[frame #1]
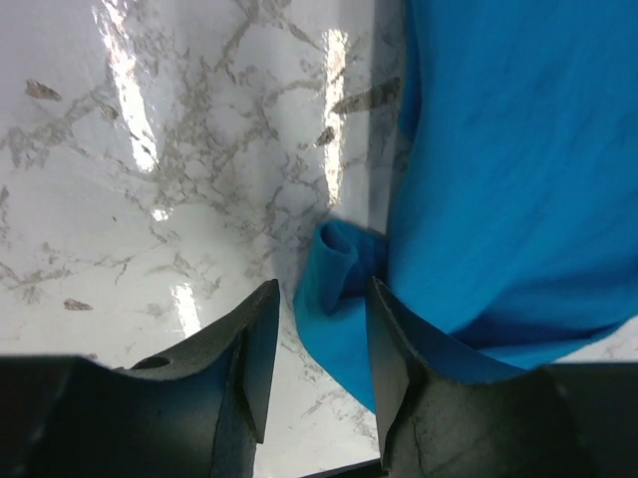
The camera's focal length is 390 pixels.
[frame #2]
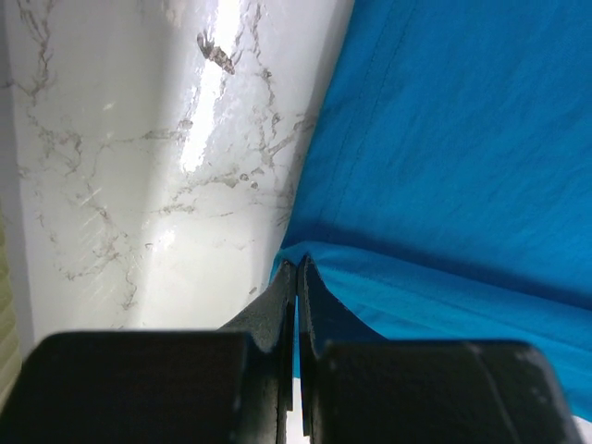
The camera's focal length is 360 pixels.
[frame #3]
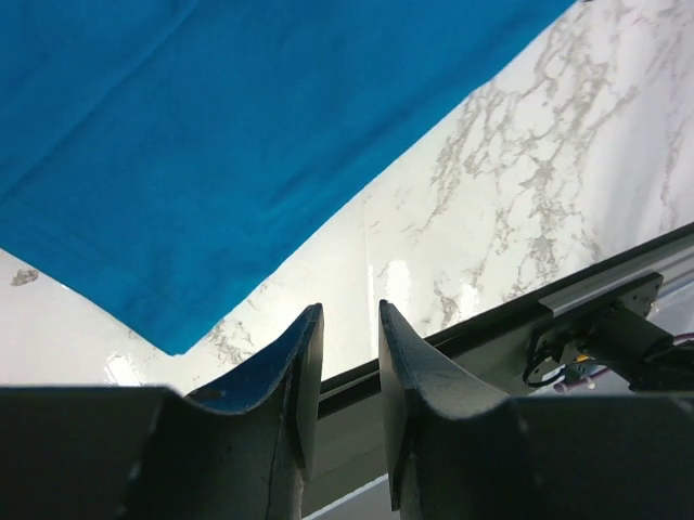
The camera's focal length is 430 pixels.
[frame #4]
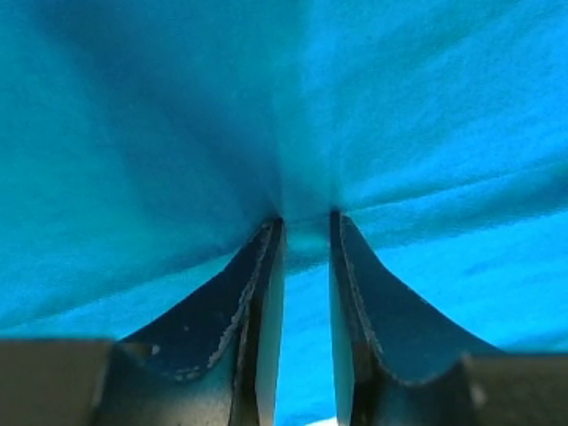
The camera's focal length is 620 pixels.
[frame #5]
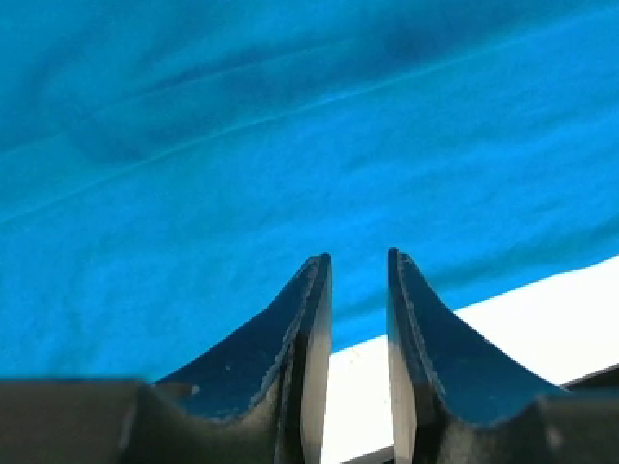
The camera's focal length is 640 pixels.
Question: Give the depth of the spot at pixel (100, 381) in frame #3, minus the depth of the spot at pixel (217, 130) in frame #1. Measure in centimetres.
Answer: 8.3

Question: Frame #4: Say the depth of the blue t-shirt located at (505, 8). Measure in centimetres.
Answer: 10.4

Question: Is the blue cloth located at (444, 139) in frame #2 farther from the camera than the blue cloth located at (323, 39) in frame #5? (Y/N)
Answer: N

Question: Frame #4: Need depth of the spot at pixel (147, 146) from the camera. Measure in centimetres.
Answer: 11.7

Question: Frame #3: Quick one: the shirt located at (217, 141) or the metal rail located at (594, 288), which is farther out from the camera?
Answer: metal rail

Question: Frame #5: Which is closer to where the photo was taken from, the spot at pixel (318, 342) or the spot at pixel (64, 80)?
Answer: spot at pixel (318, 342)

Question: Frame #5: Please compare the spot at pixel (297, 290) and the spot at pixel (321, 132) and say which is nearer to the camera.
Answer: spot at pixel (297, 290)

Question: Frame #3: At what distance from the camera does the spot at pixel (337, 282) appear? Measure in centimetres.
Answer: 26.9

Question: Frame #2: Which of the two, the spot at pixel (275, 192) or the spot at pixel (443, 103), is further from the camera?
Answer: spot at pixel (275, 192)

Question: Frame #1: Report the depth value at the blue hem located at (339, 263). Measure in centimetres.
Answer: 16.9

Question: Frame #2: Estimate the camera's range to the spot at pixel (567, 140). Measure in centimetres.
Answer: 13.6

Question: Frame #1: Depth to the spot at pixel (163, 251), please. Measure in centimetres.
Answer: 16.1

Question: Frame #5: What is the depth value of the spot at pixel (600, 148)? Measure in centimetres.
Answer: 21.7

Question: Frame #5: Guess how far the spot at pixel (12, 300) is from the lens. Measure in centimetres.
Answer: 20.5

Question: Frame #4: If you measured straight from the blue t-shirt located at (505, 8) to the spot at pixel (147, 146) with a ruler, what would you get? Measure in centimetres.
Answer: 7.0

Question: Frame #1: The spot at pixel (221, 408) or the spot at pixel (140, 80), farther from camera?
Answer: spot at pixel (140, 80)

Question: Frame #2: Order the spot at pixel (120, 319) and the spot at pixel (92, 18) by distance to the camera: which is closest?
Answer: spot at pixel (92, 18)

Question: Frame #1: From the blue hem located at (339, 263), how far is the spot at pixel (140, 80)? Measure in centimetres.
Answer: 10.0

